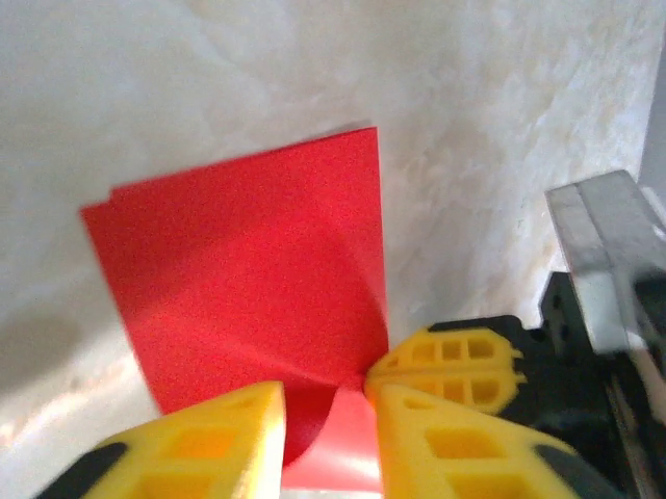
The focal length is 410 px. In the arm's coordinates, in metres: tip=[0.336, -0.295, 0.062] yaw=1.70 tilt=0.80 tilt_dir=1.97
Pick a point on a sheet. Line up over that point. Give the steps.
Sheet: at (239, 270)
Going straight down, the gripper lands at: (220, 334)
Error right in the picture ≈ 0.008 m
Error up in the picture ≈ 0.019 m
Picture right, in the arm's axes = (cos(yaw), sin(yaw)) = (cos(1.70), sin(1.70)) = (-0.129, 0.992)
Picture up, in the arm's axes = (-sin(yaw), cos(yaw)) = (-0.992, -0.129)
Move = error right × picture right + error up × picture up = 0.008 × (-0.129, 0.992) + 0.019 × (-0.992, -0.129) = (-0.020, 0.005) m
Target = tip + move = (0.336, -0.295) + (-0.020, 0.005) = (0.316, -0.290) m
Length of the move = √((-0.020)² + 0.005²) = 0.021 m
Lined up before the move (within 0.02 m)? 0.021 ≥ 0.02, so no
